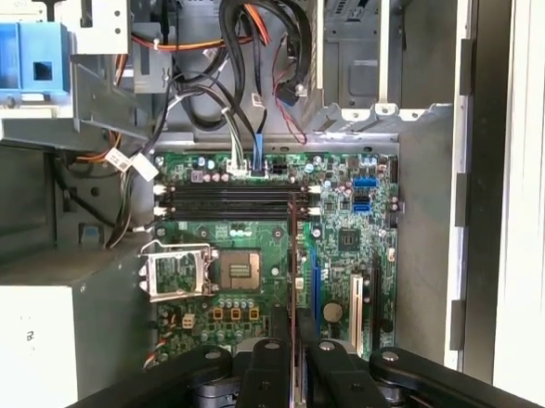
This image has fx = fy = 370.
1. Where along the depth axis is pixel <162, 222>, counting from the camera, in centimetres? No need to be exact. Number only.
36
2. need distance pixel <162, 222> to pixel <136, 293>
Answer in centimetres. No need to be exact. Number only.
7
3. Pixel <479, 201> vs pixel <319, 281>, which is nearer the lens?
pixel <479, 201>
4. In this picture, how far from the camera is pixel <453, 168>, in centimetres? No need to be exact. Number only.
22
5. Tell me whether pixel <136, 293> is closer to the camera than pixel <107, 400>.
No
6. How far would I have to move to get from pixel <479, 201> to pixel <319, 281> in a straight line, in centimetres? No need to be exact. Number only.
19
